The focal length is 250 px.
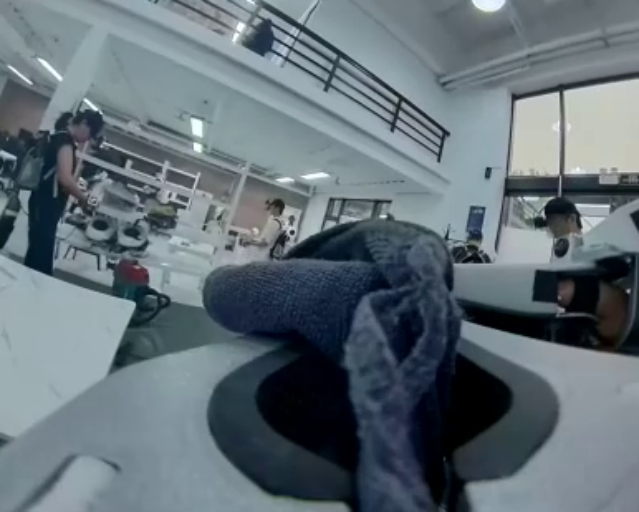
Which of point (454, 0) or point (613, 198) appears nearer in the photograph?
point (613, 198)

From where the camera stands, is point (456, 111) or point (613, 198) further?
point (456, 111)

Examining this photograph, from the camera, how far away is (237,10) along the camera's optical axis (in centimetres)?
232.5

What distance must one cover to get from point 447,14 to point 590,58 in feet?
8.764

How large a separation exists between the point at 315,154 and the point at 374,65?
1.937 meters

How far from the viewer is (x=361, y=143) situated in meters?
3.143

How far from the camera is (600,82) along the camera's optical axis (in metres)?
1.624

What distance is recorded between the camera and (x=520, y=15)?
1.915 m

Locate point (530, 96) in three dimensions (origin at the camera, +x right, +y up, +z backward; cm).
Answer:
(358.9, 263.6, -270.7)

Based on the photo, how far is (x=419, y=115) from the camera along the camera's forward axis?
3.681 metres

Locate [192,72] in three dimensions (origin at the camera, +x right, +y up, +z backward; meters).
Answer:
(-1.527, 1.892, -2.256)

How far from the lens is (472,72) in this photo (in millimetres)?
3148

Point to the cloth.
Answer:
(386, 343)

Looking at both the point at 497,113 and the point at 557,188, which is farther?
the point at 497,113

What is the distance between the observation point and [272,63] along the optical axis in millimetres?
2360

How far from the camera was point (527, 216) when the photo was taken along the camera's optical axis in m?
2.905

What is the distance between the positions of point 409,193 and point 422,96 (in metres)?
1.958

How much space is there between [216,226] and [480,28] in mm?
5556
